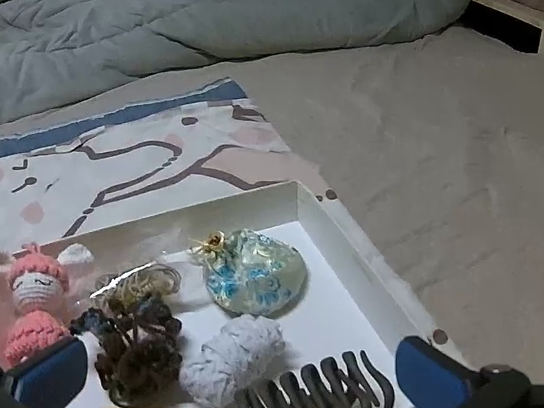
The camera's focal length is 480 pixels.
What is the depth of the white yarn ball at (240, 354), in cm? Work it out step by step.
Physical span: about 8.2 cm
Opposite edges: (190, 396), (278, 325)
Span in the image = sqrt((278 - 190)^2 + (396 - 325)^2) = 113 px
Depth = focal length * physical span / span in the image = 480 * 8.2 / 113 = 34.8 cm
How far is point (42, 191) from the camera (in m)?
0.59
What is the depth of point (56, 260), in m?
0.41
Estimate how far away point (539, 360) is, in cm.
35.4
